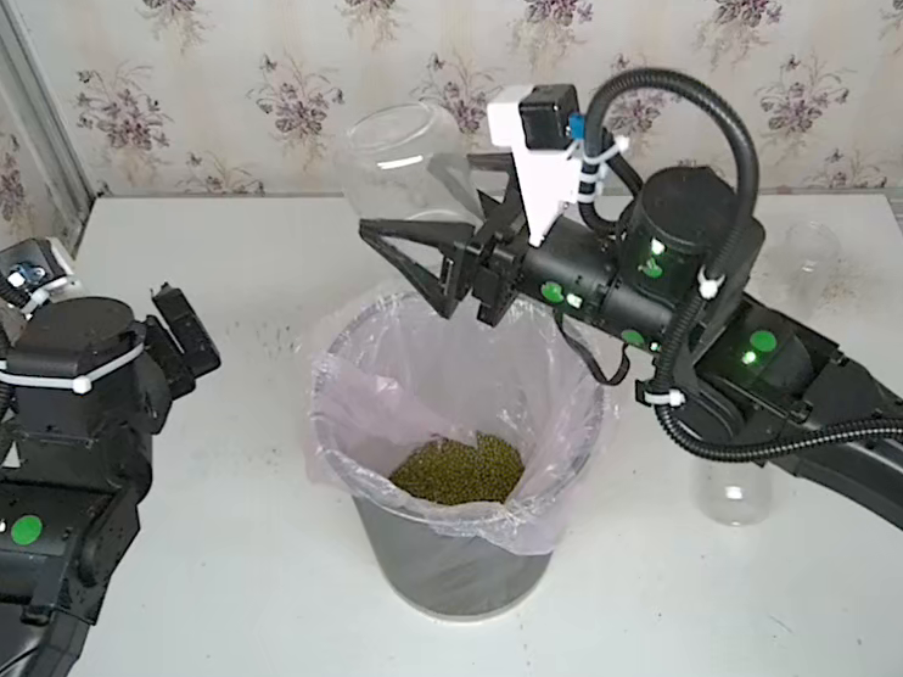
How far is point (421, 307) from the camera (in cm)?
78.1
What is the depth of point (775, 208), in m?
1.250
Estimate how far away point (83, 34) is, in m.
1.069
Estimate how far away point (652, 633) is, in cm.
85.9
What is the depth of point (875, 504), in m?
0.494
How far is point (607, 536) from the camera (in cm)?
92.3
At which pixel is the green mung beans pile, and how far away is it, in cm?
(480, 468), 92.5 cm
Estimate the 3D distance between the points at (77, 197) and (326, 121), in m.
0.369
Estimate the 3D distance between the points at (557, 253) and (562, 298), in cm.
2.9
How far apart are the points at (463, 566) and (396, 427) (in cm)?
14.1
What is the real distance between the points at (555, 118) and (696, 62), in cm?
70.2
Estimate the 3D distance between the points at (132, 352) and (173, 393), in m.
0.133
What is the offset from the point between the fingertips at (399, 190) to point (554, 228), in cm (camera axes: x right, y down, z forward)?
10.0, 2.8, -4.4
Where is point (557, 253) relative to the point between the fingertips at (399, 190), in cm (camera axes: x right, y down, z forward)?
10.2, 4.4, -4.9
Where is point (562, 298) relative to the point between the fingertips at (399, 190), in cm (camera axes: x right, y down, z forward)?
10.6, 7.2, -4.4
